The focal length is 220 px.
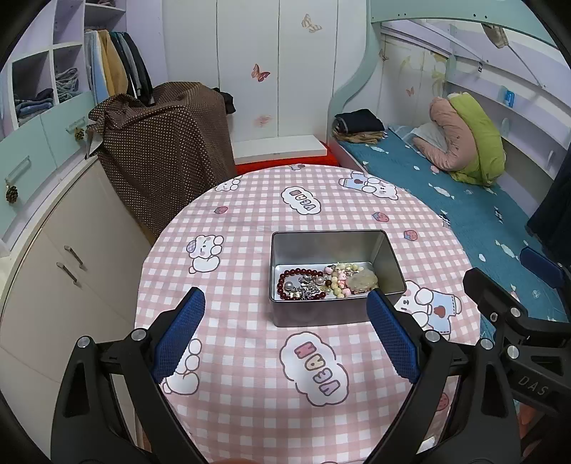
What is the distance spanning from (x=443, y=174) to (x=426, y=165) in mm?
132

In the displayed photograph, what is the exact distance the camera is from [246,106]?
132.3 cm

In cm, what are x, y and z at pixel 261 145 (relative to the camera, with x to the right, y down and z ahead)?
(-16.7, -57.9, 141.8)

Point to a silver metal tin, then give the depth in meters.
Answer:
(331, 312), 0.218 meters

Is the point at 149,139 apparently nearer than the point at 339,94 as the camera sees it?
Yes

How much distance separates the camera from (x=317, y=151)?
4.373 ft

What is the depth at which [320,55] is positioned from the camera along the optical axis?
3.710 feet

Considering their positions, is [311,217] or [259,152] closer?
[311,217]

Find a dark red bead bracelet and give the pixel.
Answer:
(298,271)

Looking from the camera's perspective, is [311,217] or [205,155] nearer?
[311,217]

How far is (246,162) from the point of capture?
51.60 inches

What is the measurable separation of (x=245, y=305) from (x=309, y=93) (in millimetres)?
1512

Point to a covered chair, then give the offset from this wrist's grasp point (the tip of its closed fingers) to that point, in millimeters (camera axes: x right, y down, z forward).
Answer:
(160,160), offset (-489, -304, 597)

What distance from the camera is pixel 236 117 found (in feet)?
4.481

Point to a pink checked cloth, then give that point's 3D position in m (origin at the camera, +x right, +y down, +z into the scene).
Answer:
[249,357], at (-0.041, 0.145, 0.217)

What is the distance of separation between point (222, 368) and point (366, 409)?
0.166 m

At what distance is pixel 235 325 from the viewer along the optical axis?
0.246 metres

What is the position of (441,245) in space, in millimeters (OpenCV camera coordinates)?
(286, 29, 327)

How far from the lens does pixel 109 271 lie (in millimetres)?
667

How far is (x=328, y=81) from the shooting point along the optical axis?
1277mm

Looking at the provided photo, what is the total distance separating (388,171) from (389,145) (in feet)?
1.384

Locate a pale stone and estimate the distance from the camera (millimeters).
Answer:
[362, 280], 269 millimeters
